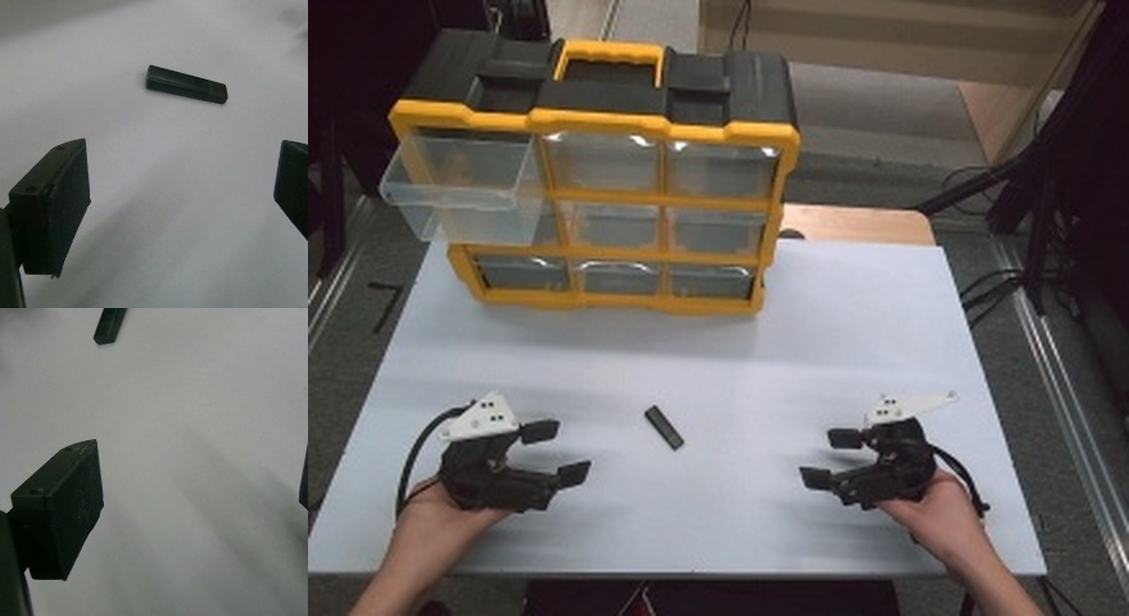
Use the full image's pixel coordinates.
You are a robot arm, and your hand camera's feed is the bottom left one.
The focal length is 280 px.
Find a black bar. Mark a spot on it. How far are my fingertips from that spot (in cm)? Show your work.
Where the fingertips would meet: pixel (203, 477), depth ≈ 11.2 cm
Black bar: pixel (109, 325), depth ≈ 21.2 cm
Ahead = object depth - fingertip depth = 21.2 - 11.2 = 10.0 cm
Right of the fingertips ≈ -6.4 cm
Down from the fingertips ≈ -11.1 cm
Straight-line distance = sqrt(ahead^2 + right^2 + down^2) = sqrt(10.0^2 + (-6.4)^2 + (-11.1)^2) = 16.3 cm
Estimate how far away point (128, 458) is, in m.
0.159
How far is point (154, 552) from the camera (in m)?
0.130
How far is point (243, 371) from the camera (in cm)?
15.9
